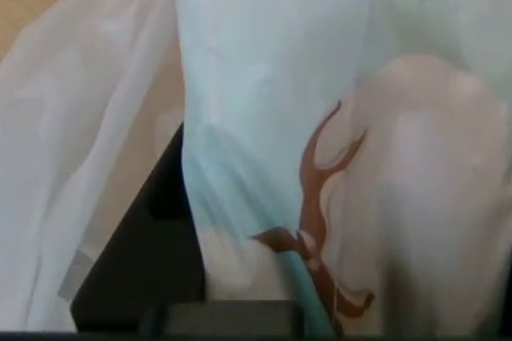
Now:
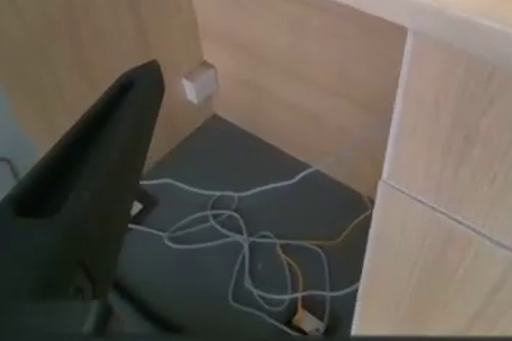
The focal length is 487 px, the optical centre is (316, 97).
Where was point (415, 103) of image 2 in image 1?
out of view
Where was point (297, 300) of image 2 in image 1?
out of view
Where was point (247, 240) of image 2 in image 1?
out of view
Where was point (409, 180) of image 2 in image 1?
out of view
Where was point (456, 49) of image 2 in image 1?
out of view
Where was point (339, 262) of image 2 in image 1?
out of view
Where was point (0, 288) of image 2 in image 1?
on the gripper
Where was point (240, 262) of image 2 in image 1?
out of view
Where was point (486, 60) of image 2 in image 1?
out of view
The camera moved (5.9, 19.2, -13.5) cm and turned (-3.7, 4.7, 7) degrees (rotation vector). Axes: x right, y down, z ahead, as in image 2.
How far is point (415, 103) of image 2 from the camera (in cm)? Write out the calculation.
In image 1: out of view, so can't triangulate
Estimated depth ≈ 29.4 cm
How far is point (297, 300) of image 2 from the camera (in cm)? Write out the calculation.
In image 1: out of view, so can't triangulate
Estimated depth ≈ 106.7 cm
